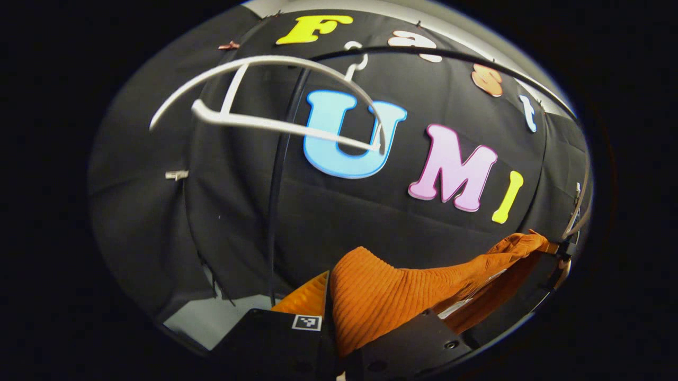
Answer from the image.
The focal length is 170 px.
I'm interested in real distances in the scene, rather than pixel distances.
[request] How distant is the spot at (261, 265) from the spot at (286, 163)? Roughly is fine.
[reply] approximately 24 inches
[request] How distant is the spot at (295, 152) from the spot at (415, 207)? Roughly is fine.
[reply] approximately 19 inches
[request] How distant is the spot at (451, 188) from the spot at (315, 190)? Roughly is fine.
[reply] approximately 20 inches
[request] Quick one: depth of the spot at (286, 163)? Roughly is fine.
[reply] approximately 22 inches
[request] From the camera's viewpoint, is the spot at (261, 265) closer in than the spot at (451, 188)?
[reply] no
